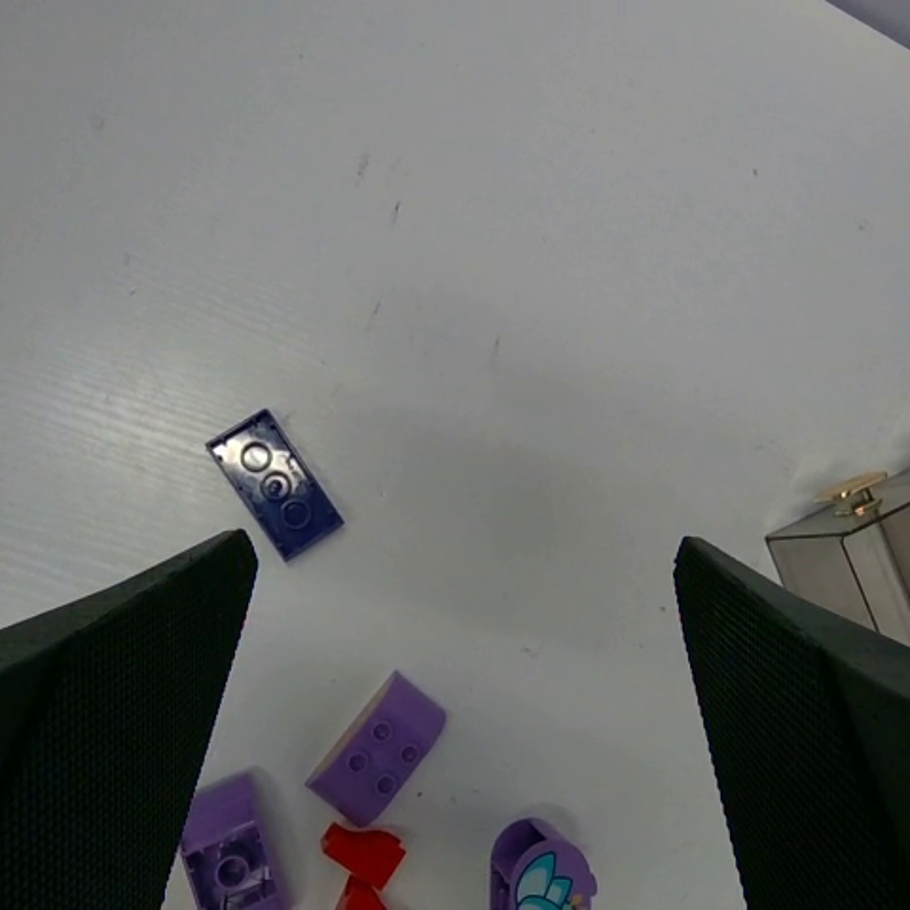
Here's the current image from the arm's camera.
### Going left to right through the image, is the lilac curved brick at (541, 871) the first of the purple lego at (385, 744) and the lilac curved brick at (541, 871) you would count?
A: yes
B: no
B

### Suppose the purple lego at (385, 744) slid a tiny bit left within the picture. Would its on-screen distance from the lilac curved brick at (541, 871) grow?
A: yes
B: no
A

